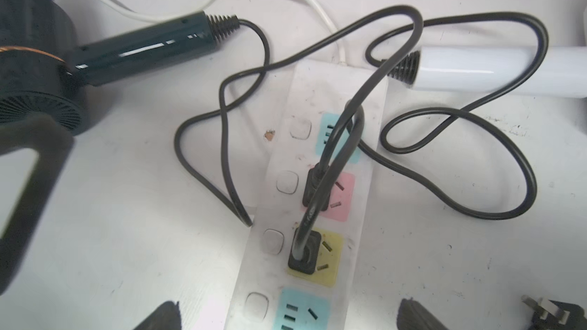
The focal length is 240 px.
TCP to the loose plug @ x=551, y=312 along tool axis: 5cm
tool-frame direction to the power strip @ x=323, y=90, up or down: up
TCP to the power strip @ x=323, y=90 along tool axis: 14cm
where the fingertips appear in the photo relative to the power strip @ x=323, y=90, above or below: below
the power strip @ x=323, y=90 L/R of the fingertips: right
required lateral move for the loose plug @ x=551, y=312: right
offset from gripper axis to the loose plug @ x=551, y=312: right by 19cm, down by 6cm
